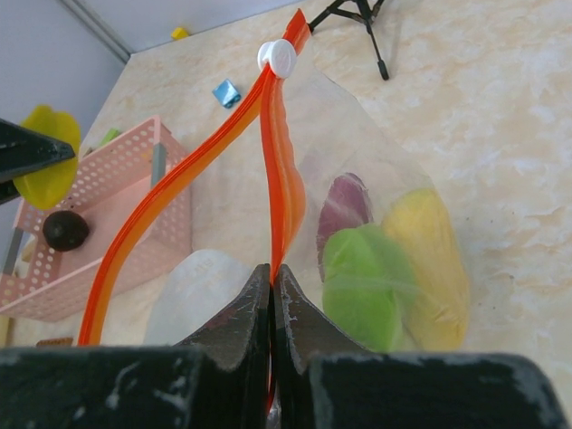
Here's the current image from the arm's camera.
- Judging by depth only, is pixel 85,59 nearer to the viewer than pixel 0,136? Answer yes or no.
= no
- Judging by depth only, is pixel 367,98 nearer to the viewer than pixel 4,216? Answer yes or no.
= yes
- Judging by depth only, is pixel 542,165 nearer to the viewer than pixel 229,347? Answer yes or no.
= no
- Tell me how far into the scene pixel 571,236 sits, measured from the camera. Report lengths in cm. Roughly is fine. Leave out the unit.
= 30
